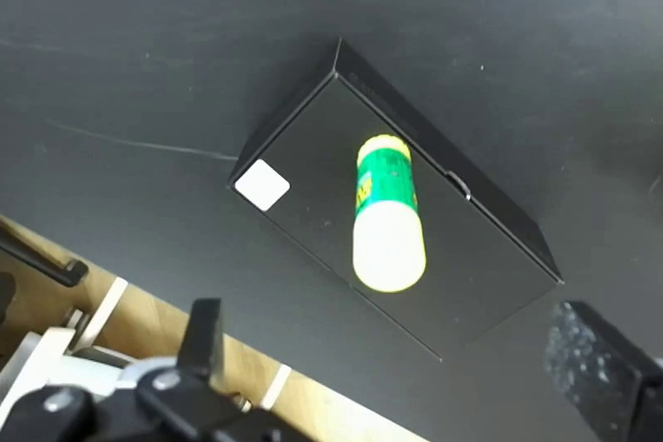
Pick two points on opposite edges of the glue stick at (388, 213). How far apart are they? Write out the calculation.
Real size ≈ 2.9 cm
Edge pixels: (354, 213), (418, 213)
Apparent size = 418 - 354 = 64 px
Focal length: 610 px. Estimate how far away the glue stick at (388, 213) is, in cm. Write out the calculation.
Distance from the camera = focal length * real size / apparent size = 610 * 2.9 / 64 = 27.6 cm
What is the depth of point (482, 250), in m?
0.378
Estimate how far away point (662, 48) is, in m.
0.372
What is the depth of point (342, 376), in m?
0.557
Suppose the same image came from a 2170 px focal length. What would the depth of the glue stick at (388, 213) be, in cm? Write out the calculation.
Distance from the camera = focal length * real size / apparent size = 2170 * 2.9 / 64 = 98.3 cm
